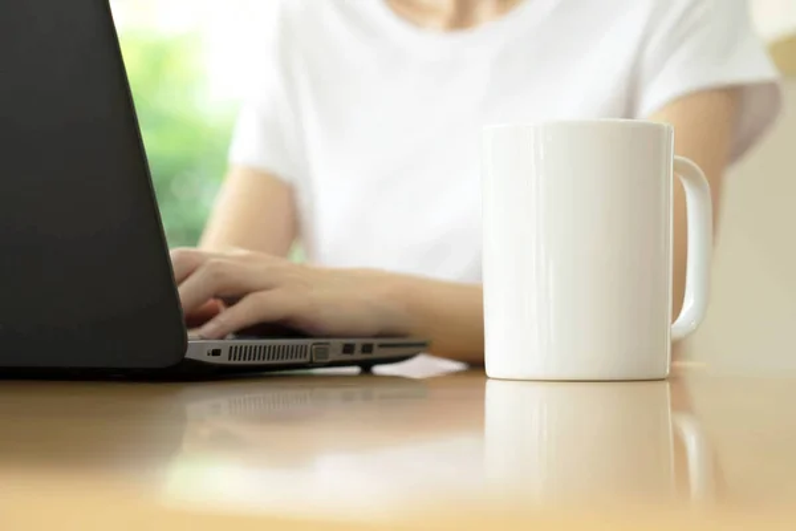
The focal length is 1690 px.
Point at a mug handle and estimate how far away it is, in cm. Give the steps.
Position in the image: (695, 247)
Edge pixels: (691, 332), (695, 163)
Size in pixels = sqrt((695 - 691)^2 + (332 - 163)^2) = 169 px
Physical size: about 7.8 cm
Distance from the camera = focal length * physical size / size in pixels = 1690 * 7.8 / 169 = 78.0 cm
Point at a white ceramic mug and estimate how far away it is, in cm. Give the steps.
Position in the image: (587, 250)
Edge pixels: (581, 377), (595, 120)
Size in pixels = sqrt((595 - 581)^2 + (377 - 120)^2) = 257 px
Physical size: about 11.0 cm
Distance from the camera = focal length * physical size / size in pixels = 1690 * 11.0 / 257 = 72.3 cm
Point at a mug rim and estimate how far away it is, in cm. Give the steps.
Position in the image: (579, 124)
Edge pixels: (483, 126), (670, 124)
Size in pixels = sqrt((670 - 483)^2 + (126 - 124)^2) = 187 px
Physical size: about 7.9 cm
Distance from the camera = focal length * physical size / size in pixels = 1690 * 7.9 / 187 = 71.4 cm
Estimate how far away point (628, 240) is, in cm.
72.4
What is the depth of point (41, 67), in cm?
67.0
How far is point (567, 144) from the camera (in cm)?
71.9
